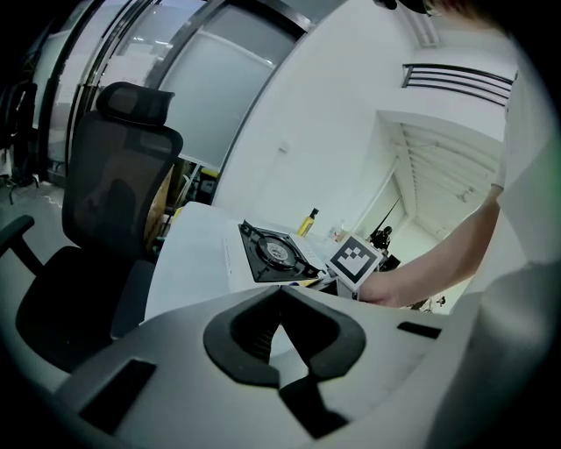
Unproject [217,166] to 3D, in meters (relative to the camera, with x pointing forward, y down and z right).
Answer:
(1.249, -0.589, -0.642)

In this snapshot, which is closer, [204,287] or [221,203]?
[204,287]

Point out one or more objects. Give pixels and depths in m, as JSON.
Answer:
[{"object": "stove", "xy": [273, 253], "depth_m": 0.374}]

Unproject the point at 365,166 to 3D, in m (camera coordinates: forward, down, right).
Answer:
(1.564, -0.781, 1.184)

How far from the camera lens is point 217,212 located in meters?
0.574

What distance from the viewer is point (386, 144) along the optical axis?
150.1 cm

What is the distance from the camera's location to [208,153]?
115.0cm

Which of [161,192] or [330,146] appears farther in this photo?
[330,146]

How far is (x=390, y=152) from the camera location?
1.639 m

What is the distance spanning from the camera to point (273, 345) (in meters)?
0.221

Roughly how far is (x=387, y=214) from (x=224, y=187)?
161.21 inches

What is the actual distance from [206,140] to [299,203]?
1174 millimetres

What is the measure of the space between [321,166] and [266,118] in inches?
28.83

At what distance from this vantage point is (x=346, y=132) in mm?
1196

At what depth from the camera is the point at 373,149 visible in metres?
1.465

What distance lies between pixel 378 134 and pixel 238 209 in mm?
2033

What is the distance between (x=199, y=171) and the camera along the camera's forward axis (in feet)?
5.515

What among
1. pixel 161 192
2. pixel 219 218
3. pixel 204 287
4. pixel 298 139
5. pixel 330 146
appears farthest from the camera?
pixel 330 146
